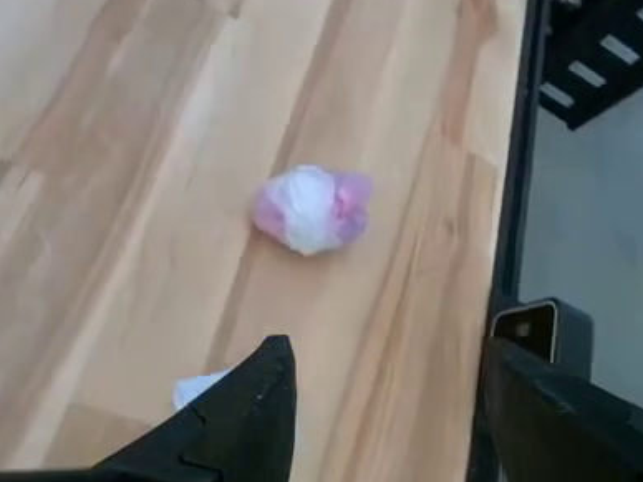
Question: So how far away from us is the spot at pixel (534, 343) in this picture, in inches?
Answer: roughly 10.1 inches

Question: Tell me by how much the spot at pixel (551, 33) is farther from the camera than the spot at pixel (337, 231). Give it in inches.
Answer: roughly 12.8 inches

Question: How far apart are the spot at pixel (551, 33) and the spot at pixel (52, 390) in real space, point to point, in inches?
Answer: roughly 22.8 inches

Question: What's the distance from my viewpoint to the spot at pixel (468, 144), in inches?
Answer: roughly 13.3 inches

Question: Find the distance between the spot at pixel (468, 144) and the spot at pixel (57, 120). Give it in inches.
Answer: roughly 9.0 inches

